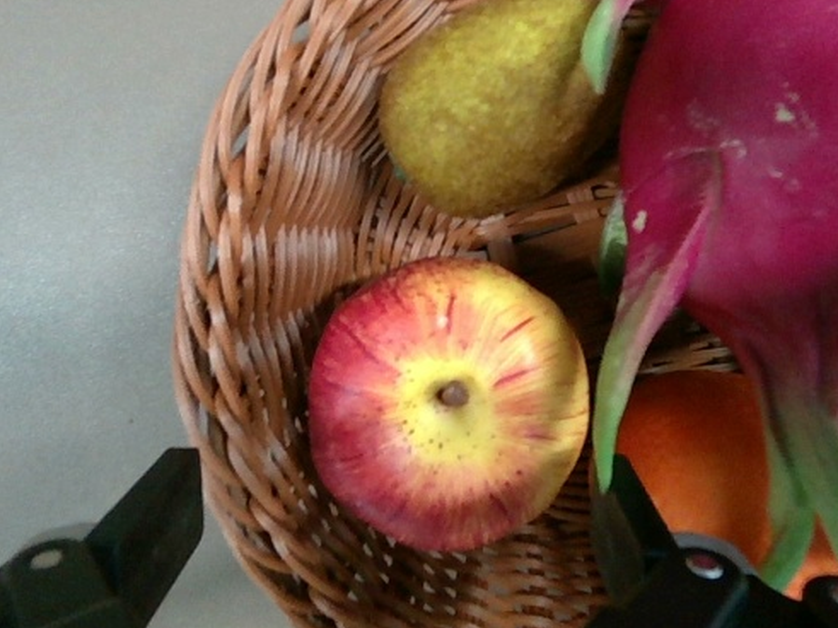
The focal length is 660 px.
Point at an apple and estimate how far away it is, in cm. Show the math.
Location: (451, 383)
Edge pixels: (448, 256), (448, 550)
Apparent size = 550 - 256 = 294 px
Physical size ~ 6.8 cm
Depth = focal length * physical size / apparent size = 660 * 6.8 / 294 = 15.3 cm
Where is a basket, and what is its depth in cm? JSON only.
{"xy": [302, 212], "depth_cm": 17.8}
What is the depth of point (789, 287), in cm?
13.3
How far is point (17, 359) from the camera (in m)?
0.222
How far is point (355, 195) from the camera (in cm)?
19.9
